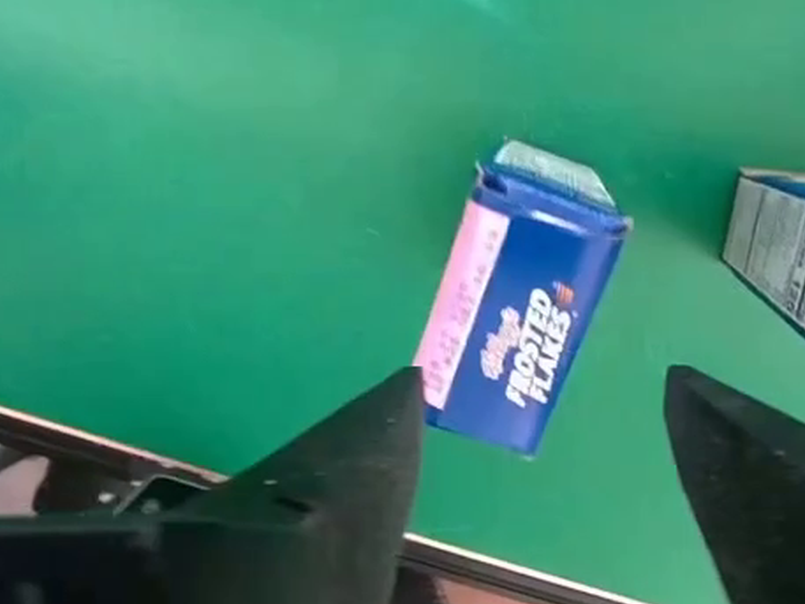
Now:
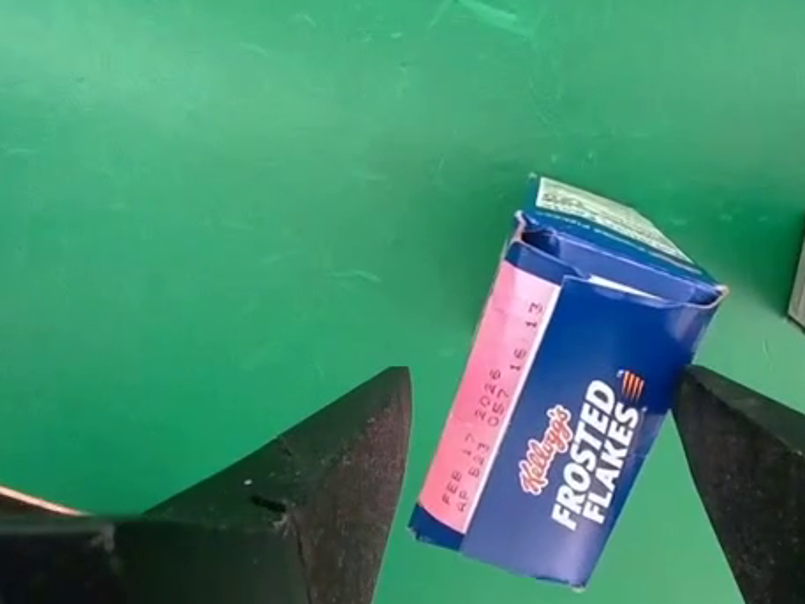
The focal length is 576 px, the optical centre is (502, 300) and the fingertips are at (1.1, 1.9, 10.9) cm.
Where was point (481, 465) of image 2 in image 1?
[453, 356]
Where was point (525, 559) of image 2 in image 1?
[488, 431]
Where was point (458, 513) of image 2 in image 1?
[436, 393]
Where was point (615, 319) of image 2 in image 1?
[550, 244]
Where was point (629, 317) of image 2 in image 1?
[561, 243]
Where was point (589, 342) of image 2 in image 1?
[532, 261]
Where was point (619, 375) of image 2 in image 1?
[555, 286]
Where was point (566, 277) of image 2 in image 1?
[515, 213]
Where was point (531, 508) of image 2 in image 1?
[491, 390]
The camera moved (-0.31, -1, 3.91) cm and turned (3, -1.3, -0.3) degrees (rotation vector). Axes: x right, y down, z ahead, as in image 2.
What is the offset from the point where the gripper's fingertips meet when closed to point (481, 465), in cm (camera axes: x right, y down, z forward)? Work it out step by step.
Same point in image 1: (453, 356)
Lens distortion: small
Without the rotation = (453, 356) rotated by (-3, 1.3, 0.3) degrees = (465, 386)
Parallax in y = 386 - 465 = -79 px
Pixels from centre = 386 - 300 = 86 px
Depth = (focal length * move down - pixels from centre * move ahead) / parallax = (576 * (-1) - 86 * 3.91) / (-79) = (-576 - 336.26) / (-79) = -912.26 / (-79) = 11.5 cm
Right of the camera = (x - centre x) * depth / focal length = (481 - 502) * 11.5 / 576 = -0.4 cm
Down from the camera = (y - centre y) * depth / focal length = (465 - 300) * 11.5 / 576 = 3.3 cm
Offset = (right, down, depth) - fingertips = (-0.4, 3.3, 11.5) - (1.1, 1.9, 10.9) = (-1.5, 1.4, 0.6) cm
Would closing now pinch that exact spot? maybe
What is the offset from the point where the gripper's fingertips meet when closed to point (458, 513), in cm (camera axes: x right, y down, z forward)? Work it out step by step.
Same point in image 1: (436, 393)
Lens distortion: small
Without the rotation = (436, 393) rotated by (-3, 1.3, 0.3) degrees = (448, 424)
Parallax in y = 424 - 513 = -89 px
Pixels from centre = 424 - 300 = 124 px
Depth = (focal length * move down - pixels from centre * move ahead) / parallax = (576 * (-1) - 124 * 3.91) / (-89) = (-576 - 484.84) / (-89) = -1060.84 / (-89) = 11.9 cm
Right of the camera = (x - centre x) * depth / focal length = (458 - 502) * 11.9 / 576 = -0.9 cm
Down from the camera = (y - centre y) * depth / focal length = (513 - 300) * 11.9 / 576 = 4.4 cm
Offset = (right, down, depth) - fingertips = (-0.9, 4.4, 11.9) - (1.1, 1.9, 10.9) = (-2.0, 2.5, 1.0) cm
Would closing now pinch that exact spot? no
